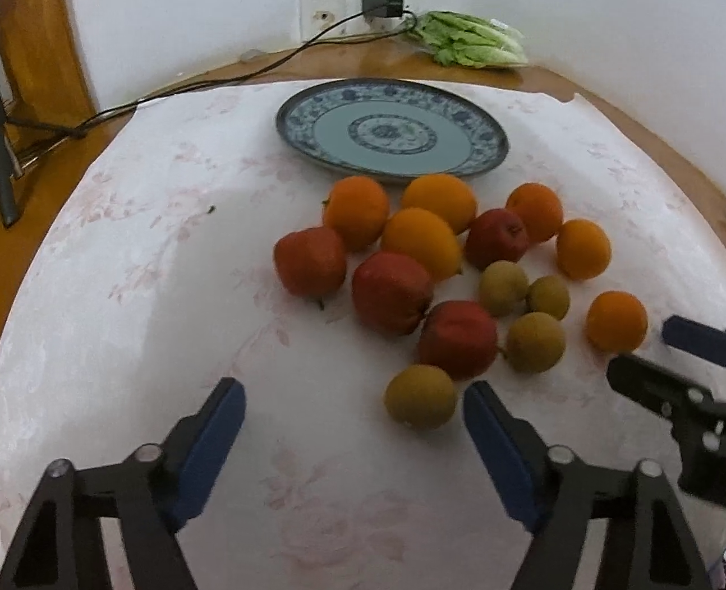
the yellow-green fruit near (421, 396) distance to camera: 11 cm.
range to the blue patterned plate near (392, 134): 24 cm.
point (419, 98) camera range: 28 cm.
